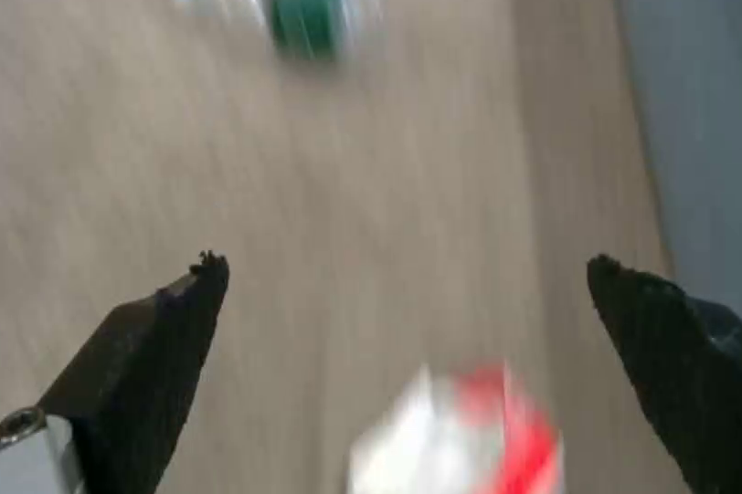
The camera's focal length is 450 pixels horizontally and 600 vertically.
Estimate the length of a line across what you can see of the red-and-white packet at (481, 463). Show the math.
True size ≈ 14.0 cm
Opposite edges: (348, 463), (562, 463)
Size in the image = 562 - 348 = 214 px
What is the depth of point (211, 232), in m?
0.323
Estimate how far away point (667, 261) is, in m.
0.364
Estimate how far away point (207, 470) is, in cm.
27.5
